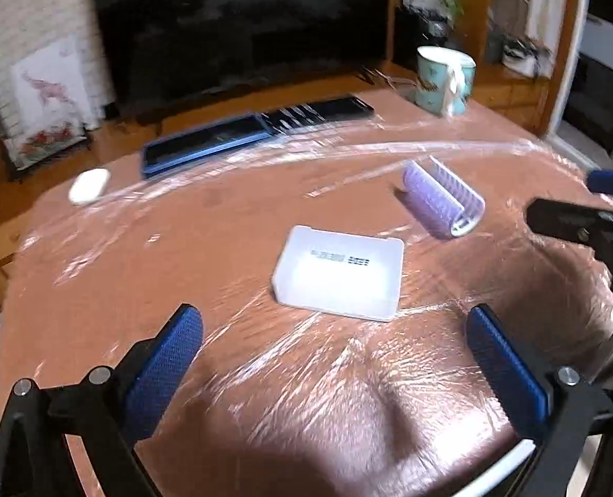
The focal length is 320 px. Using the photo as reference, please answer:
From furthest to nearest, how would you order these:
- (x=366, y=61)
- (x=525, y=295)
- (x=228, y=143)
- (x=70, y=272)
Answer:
(x=366, y=61)
(x=228, y=143)
(x=70, y=272)
(x=525, y=295)

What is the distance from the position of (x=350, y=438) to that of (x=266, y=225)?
18.4 centimetres

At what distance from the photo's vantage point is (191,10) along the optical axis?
34.04 inches

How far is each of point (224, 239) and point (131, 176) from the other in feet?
0.600

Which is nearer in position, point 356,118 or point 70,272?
point 70,272

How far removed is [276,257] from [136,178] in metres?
0.221

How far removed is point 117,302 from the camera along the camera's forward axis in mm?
228

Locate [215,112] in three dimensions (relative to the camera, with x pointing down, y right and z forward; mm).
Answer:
(-529, -371, 1151)

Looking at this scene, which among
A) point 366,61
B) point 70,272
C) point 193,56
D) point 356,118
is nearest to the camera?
point 70,272

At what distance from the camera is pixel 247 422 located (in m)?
0.167

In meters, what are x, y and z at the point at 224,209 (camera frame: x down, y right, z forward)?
(-0.036, -0.077, 0.291)

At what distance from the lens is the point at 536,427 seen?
5.5cm

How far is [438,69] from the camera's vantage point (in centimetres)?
35.5

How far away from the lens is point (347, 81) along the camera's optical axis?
4.269 ft

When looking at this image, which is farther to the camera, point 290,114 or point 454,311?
point 290,114

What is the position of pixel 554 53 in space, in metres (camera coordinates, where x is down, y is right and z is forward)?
(-1.372, 1.763, 1.440)

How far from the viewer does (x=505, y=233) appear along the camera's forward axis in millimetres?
249

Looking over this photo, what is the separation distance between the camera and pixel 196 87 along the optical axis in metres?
1.095

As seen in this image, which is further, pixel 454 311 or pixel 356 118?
pixel 356 118

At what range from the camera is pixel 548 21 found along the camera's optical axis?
132.7 centimetres

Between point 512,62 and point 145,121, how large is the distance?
222.1cm

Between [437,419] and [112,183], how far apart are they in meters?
0.405

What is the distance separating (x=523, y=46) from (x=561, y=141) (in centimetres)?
92.8
